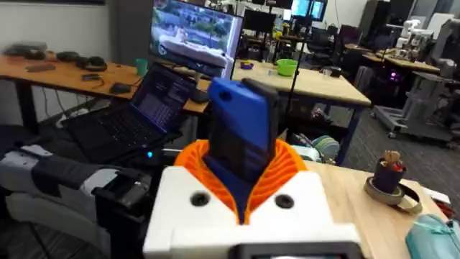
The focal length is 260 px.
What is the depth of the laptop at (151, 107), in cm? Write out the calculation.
Physical size: about 42.5 cm
Opposite edges: (83, 153), (193, 80)
Size in pixels = sqrt((193 - 83)^2 + (153 - 80)^2) = 132 px
Distance from the camera = focal length * physical size / size in pixels = 260 * 42.5 / 132 = 83.7 cm
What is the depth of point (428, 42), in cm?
462.9
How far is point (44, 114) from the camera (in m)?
2.528
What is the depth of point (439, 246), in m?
0.551
